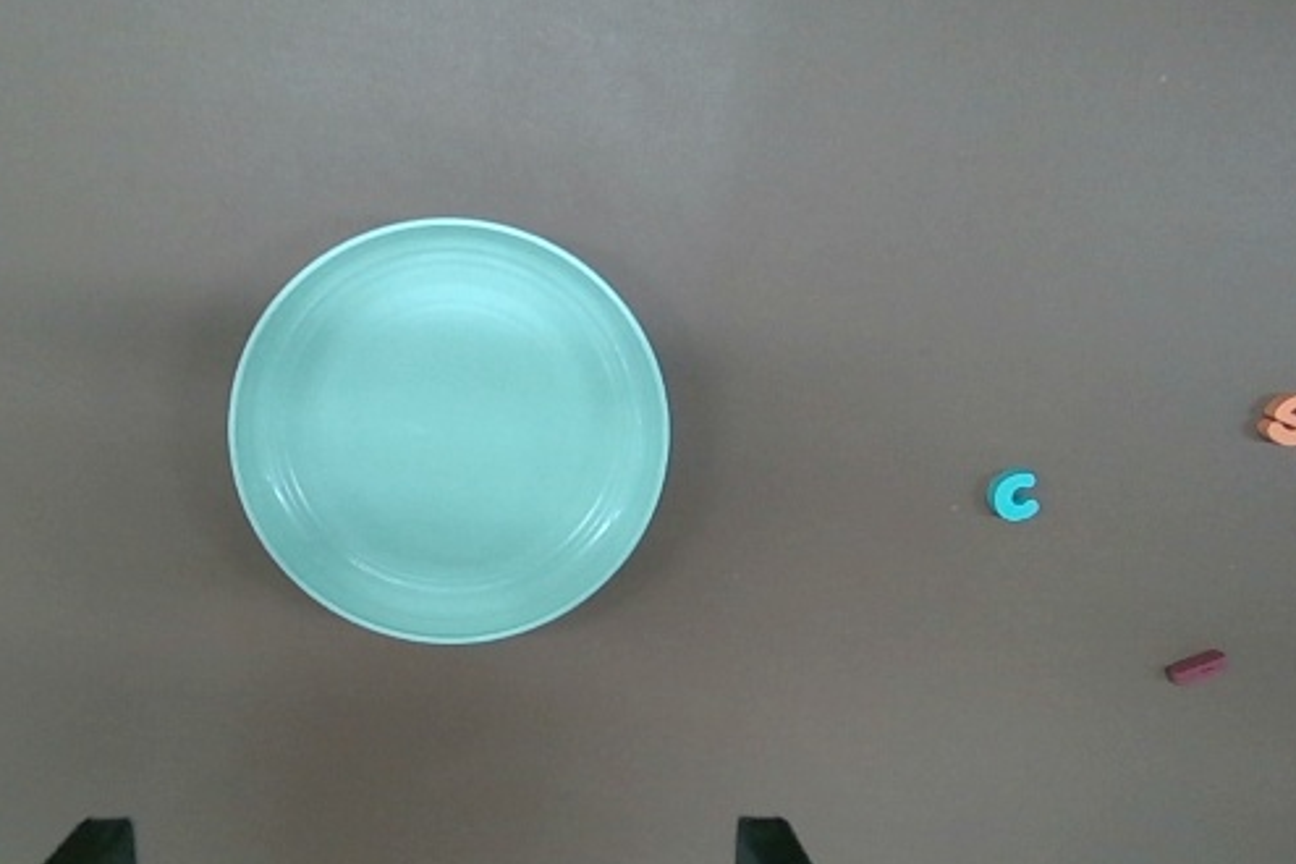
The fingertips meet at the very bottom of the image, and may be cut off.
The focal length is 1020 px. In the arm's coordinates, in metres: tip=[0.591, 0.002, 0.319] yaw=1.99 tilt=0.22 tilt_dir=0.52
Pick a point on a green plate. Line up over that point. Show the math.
Green plate: pixel (451, 412)
Spot straight below the gripper: (462, 384)
Offset right in the picture ≈ -0.006 m
Offset up in the picture ≈ -0.013 m
Picture right, in the arm's axes = (cos(yaw), sin(yaw)) = (cos(1.99), sin(1.99)) = (-0.407, 0.913)
Picture up, in the arm's axes = (-sin(yaw), cos(yaw)) = (-0.913, -0.407)
Move = offset right × picture right + offset up × picture up = -0.006 × (-0.407, 0.913) + (-0.013) × (-0.913, -0.407) = (0.014, 0.000) m
New position = tip + move = (0.591, 0.002) + (0.014, 0.000) = (0.605, 0.002) m
Distance to move = √(0.014² + 0.000²) = 0.014 m
Lined up before moving (within 0.02 m)? 0.014 < 0.02, so yes
